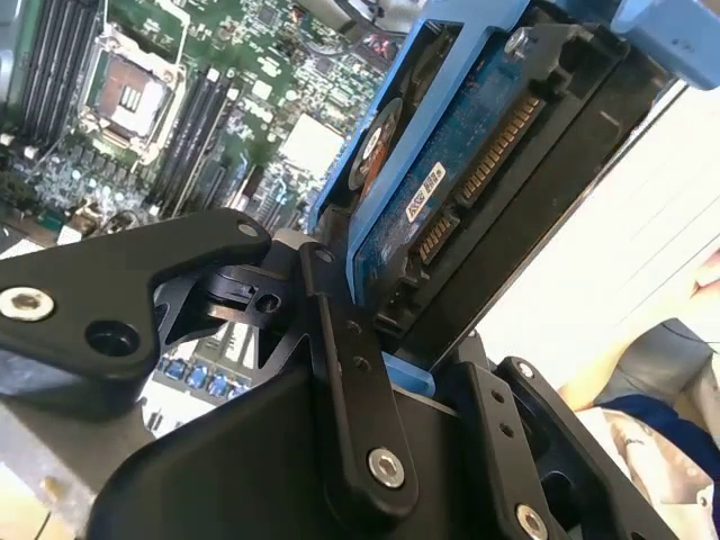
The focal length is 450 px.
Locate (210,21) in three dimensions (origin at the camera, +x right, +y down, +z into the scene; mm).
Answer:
(-122, -205, 368)

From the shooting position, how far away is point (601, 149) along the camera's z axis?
8.3 centimetres

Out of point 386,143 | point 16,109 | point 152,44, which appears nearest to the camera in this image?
point 386,143

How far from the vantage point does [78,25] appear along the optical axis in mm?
367

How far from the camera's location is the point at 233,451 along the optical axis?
0.07 m

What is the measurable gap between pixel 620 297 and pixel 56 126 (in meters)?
0.64

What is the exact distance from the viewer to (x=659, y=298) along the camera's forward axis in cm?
55.5

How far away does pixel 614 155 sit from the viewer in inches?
3.29

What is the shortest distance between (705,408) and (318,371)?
121.5 centimetres

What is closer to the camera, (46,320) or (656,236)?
(46,320)

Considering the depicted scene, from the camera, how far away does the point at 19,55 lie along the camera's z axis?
37.9 centimetres

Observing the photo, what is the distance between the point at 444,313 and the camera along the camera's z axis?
105 mm

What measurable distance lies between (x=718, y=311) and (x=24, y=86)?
0.84 m

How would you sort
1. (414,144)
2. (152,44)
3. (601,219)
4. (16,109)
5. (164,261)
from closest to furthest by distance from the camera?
(164,261) < (414,144) < (152,44) < (16,109) < (601,219)

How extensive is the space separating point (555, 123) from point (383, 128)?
0.08 m

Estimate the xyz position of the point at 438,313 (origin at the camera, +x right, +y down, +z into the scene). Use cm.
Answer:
(1.9, 1.1, 10.5)

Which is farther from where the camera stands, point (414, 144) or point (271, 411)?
point (414, 144)

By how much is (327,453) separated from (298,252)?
0.06 m

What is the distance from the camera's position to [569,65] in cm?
8.1

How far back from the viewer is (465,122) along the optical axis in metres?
0.10

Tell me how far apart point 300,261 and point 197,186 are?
365 millimetres

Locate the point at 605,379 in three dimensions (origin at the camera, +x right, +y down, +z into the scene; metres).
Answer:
(0.428, 0.194, 0.764)
